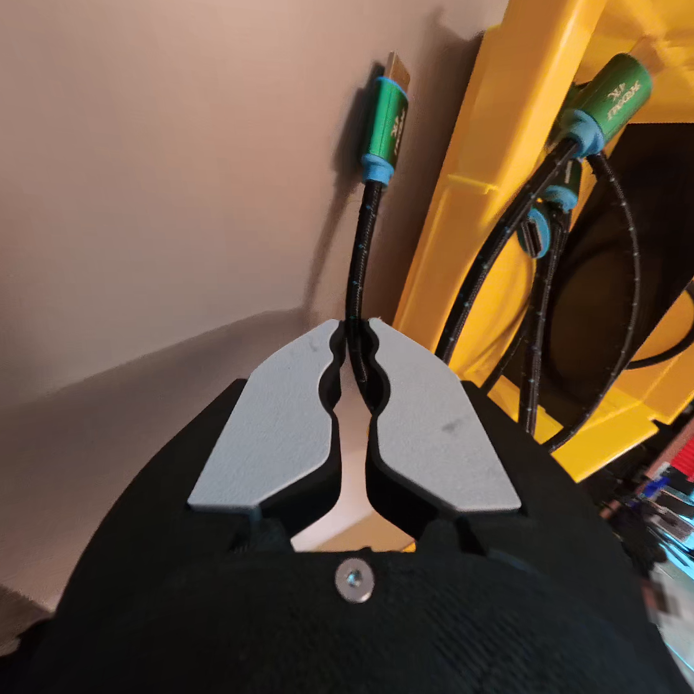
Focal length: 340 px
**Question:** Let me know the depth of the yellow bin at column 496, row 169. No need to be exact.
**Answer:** The camera is 11 cm from the yellow bin at column 496, row 169.

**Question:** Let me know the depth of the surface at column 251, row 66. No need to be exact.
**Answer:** The camera is 11 cm from the surface at column 251, row 66.

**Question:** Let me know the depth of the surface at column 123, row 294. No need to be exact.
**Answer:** The camera is 12 cm from the surface at column 123, row 294.

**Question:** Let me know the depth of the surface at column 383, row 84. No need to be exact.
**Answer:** The camera is 11 cm from the surface at column 383, row 84.

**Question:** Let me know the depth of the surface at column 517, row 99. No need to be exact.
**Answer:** The camera is 11 cm from the surface at column 517, row 99.

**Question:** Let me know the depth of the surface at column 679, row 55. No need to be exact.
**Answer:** The camera is 12 cm from the surface at column 679, row 55.

